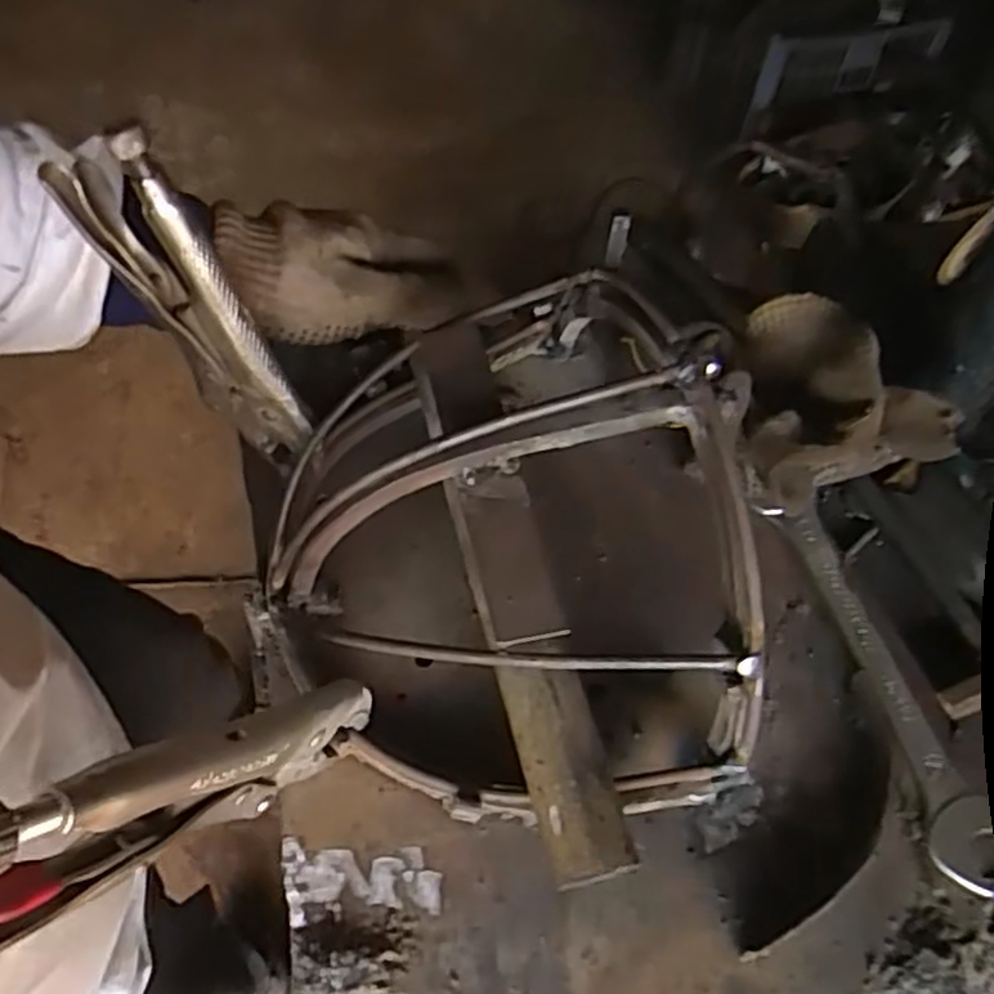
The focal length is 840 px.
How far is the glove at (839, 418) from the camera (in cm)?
43.6
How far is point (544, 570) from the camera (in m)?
0.271
